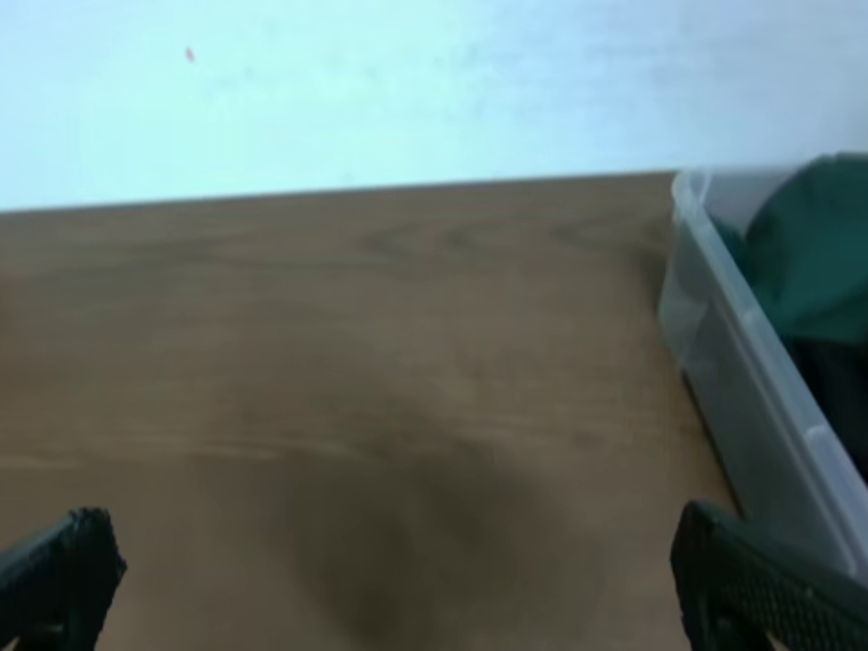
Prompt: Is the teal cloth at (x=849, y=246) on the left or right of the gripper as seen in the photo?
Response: Pretty sure it's right.

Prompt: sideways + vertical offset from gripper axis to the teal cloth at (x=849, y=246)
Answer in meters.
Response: Move 0.284 m right and 0.039 m down.

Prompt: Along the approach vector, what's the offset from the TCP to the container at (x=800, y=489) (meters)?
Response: It's 0.169 m.

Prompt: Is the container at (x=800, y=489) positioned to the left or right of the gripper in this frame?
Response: From what I can see, right.

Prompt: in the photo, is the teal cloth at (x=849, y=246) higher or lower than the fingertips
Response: The teal cloth at (x=849, y=246) is higher in the photo.

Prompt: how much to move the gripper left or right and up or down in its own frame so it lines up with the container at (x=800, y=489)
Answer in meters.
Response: It's 0.222 m right and 0.141 m down in the gripper's frame.

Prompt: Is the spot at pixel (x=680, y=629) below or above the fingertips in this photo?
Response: In the photo, the spot at pixel (x=680, y=629) is below the fingertips.

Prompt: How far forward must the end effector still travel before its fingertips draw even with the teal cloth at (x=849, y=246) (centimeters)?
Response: 26.8 cm from the fingertips.

